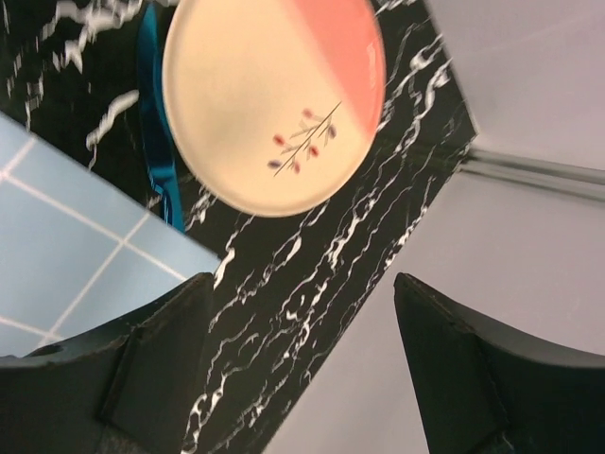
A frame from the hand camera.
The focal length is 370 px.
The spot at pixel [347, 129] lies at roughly 35cm from the camera.
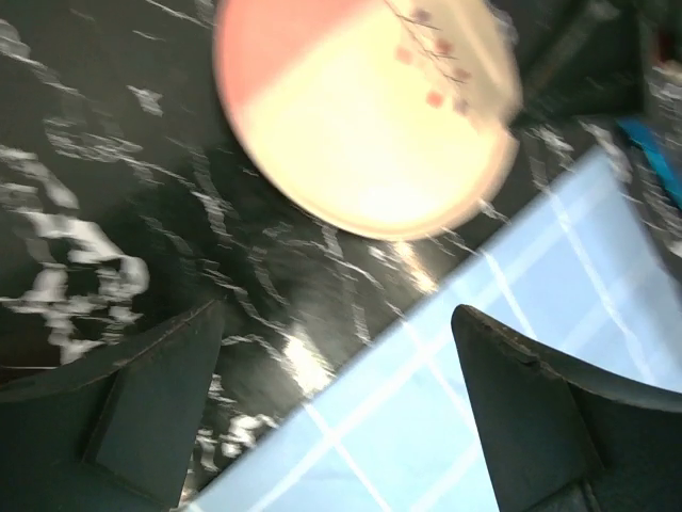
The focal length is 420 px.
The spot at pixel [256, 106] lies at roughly 24cm from the camera.
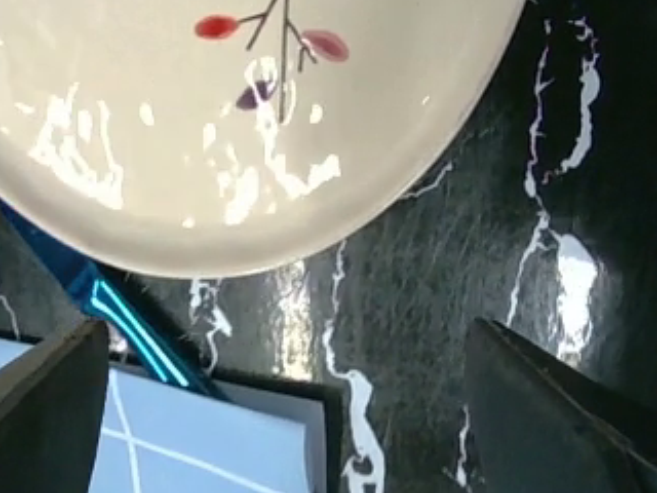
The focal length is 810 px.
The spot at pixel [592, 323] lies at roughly 20cm from the camera.
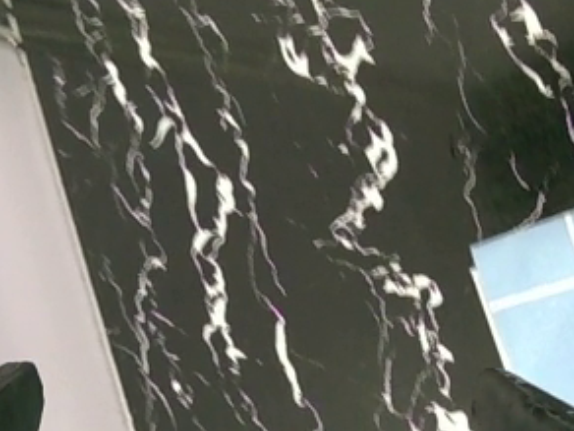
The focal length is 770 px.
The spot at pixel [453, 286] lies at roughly 37cm from the camera.
